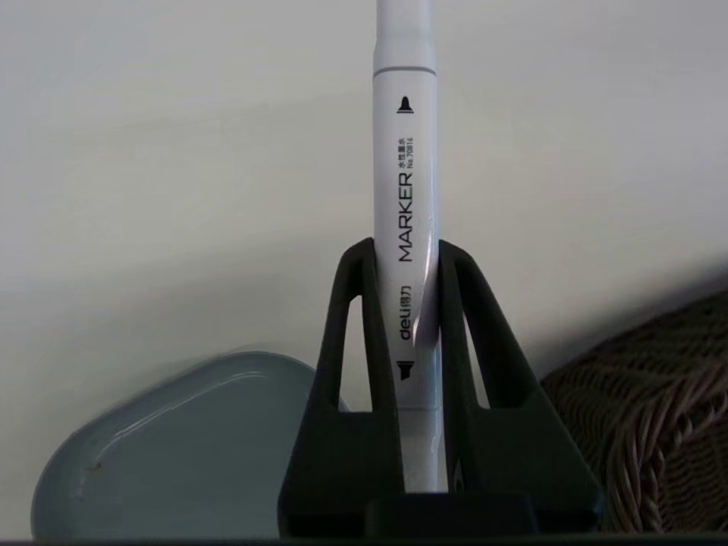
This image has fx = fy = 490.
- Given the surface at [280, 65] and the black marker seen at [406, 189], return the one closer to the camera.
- the black marker seen at [406, 189]
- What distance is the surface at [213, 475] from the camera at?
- 22.6 cm
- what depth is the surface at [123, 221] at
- 21.8 cm
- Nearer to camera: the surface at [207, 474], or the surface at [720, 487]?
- the surface at [207, 474]
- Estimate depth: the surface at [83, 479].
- 21.3 cm
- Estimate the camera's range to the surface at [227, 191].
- 22.8 cm
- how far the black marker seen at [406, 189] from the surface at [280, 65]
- 15.6 cm
